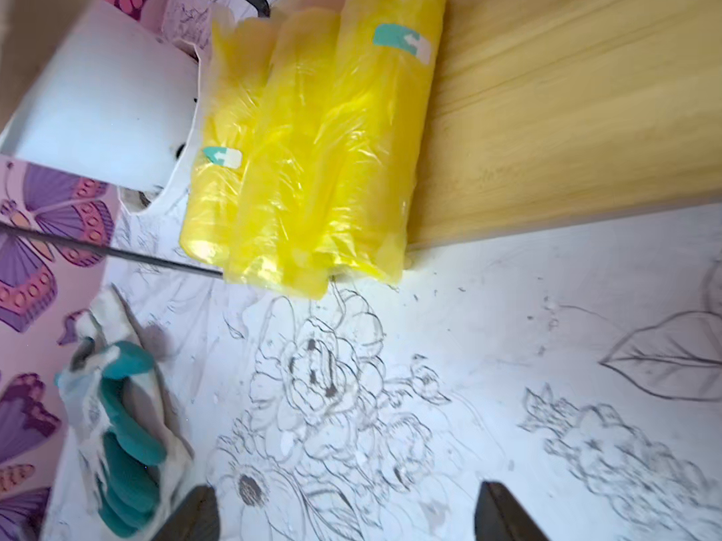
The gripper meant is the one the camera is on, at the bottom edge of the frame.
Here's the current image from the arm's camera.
Figure out the three-component gripper-frame offset to the outermost yellow roll at (394, 8).
=> 19 millimeters to the right; 90 millimeters up; 157 millimeters forward
